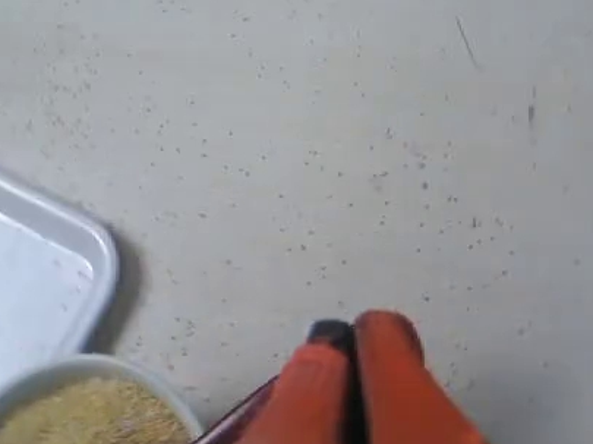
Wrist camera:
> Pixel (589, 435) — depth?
approx. 283 mm
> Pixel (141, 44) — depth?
approx. 415 mm
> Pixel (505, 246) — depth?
approx. 321 mm
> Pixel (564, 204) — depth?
approx. 321 mm
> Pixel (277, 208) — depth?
approx. 358 mm
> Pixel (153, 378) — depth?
approx. 288 mm
